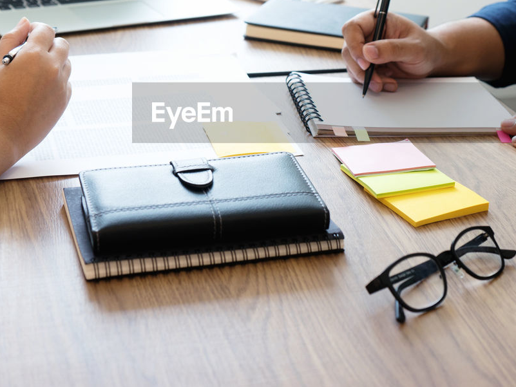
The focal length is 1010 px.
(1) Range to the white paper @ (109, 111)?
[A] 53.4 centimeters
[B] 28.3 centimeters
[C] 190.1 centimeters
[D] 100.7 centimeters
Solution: [D]
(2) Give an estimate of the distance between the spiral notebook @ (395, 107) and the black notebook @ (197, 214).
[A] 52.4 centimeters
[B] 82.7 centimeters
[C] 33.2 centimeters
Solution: [C]
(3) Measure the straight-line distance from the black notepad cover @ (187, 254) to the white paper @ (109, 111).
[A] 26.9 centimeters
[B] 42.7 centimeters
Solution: [A]
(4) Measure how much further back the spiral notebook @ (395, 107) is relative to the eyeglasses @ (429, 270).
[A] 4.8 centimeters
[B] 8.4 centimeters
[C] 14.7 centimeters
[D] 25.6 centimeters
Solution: [D]
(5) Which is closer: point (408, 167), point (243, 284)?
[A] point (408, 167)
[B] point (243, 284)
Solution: [B]
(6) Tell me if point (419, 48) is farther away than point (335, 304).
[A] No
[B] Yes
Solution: [B]
